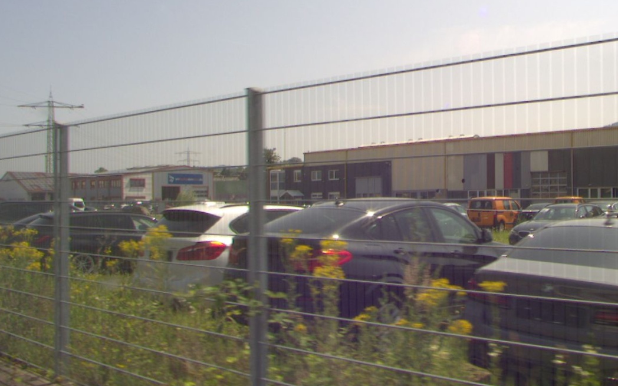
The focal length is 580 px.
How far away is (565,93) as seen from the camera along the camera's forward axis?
2.18 metres

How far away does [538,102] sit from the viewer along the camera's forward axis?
2282 mm

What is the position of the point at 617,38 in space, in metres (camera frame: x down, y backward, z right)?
(-0.59, -2.13, 1.21)

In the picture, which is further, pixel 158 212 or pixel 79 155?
pixel 79 155

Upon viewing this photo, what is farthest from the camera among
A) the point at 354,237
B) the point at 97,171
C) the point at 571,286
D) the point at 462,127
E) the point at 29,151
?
the point at 29,151

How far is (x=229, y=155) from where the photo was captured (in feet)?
11.9

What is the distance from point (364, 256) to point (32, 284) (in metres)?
4.90

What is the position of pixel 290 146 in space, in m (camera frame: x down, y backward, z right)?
(-0.25, -3.28, -0.09)

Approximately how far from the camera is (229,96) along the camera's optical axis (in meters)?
3.72

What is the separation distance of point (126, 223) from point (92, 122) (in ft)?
2.85

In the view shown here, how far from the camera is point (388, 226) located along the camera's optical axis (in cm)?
283

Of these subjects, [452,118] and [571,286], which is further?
[571,286]

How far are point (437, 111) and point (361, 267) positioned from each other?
34.1 inches

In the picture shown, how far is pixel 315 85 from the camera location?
3.14m

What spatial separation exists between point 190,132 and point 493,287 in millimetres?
2426

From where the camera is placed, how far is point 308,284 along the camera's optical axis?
4429 millimetres

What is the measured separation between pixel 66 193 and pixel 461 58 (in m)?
3.86

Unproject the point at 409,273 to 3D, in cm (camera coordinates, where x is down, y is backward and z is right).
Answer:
(61, -448, 79)

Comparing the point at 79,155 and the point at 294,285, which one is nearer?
the point at 294,285

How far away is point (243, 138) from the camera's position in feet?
11.6

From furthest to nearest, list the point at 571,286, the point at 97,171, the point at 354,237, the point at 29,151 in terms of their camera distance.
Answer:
the point at 29,151 → the point at 97,171 → the point at 571,286 → the point at 354,237

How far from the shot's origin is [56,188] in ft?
17.0

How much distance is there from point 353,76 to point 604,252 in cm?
145
